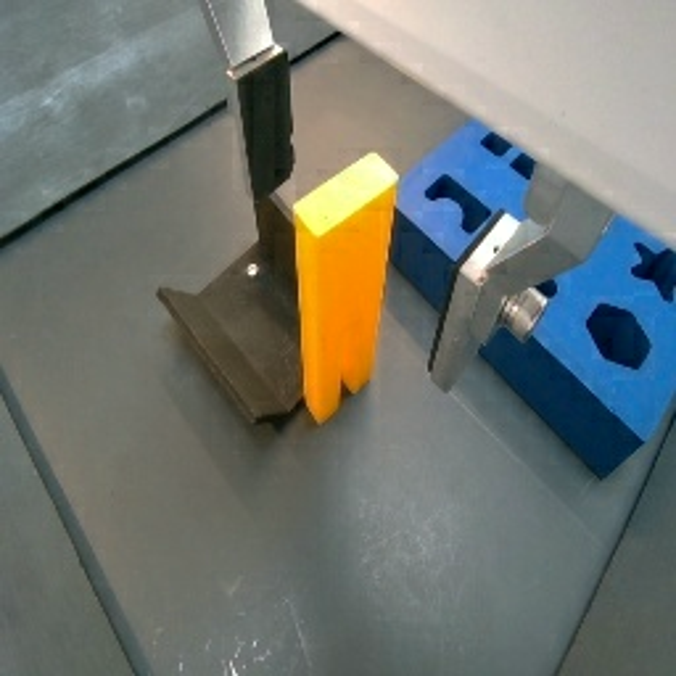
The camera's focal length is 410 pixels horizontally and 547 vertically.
100 centimetres: is point (331, 72) farther than that from the camera? -> no
Is point (450, 415) in front of point (268, 252), as seen from the camera? -> yes
Point (368, 405) — depth, in cm? Number only. -> 31.8
